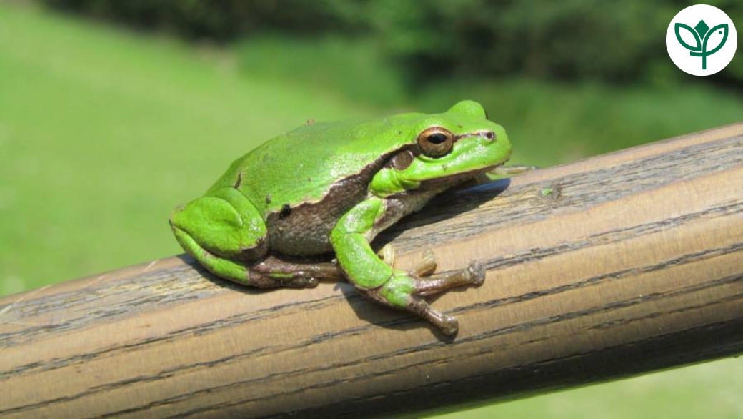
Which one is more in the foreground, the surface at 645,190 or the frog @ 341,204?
The surface at 645,190.

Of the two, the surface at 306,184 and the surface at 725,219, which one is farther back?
The surface at 306,184.

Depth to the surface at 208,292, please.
13.0cm.

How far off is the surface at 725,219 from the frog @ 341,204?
5.0cm.

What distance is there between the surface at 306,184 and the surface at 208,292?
2.3cm.

